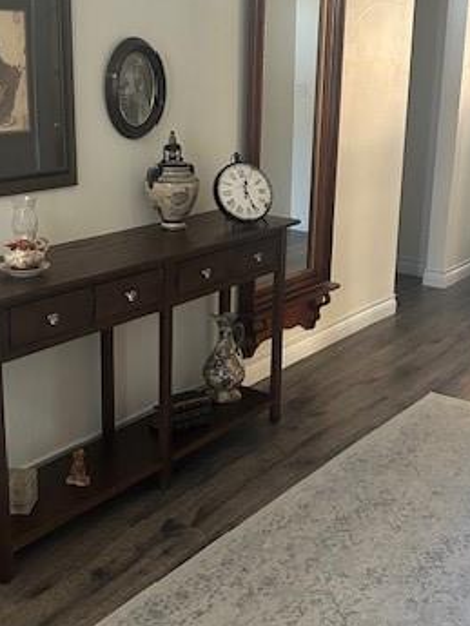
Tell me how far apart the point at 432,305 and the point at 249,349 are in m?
1.80

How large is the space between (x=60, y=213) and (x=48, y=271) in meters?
0.39

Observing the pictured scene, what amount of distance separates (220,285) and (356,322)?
68.3 inches

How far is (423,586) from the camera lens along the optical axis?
8.01ft

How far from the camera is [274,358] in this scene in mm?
3396

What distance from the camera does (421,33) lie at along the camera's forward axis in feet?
17.1

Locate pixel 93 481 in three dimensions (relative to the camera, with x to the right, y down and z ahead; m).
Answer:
(-0.45, 0.53, 2.71)

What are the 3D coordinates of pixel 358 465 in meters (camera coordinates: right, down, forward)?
(0.45, 0.55, 3.12)

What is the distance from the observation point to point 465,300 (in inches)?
204

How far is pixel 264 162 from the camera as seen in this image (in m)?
3.55

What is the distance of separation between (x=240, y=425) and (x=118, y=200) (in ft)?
3.44

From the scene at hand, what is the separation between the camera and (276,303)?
3.34 metres

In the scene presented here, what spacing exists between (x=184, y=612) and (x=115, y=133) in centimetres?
153

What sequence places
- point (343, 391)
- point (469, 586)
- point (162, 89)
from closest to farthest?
point (469, 586)
point (162, 89)
point (343, 391)

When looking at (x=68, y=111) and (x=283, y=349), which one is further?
(x=283, y=349)

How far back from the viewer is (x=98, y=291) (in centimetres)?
245

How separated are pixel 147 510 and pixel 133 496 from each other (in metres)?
0.11

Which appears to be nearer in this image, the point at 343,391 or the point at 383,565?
the point at 383,565

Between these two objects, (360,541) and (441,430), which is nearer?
(360,541)

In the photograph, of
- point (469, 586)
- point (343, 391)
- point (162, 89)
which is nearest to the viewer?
point (469, 586)

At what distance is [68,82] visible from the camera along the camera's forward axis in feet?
8.66

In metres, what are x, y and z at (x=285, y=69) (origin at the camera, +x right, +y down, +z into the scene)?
(0.21, -1.02, 3.57)

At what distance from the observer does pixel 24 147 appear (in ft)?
8.42
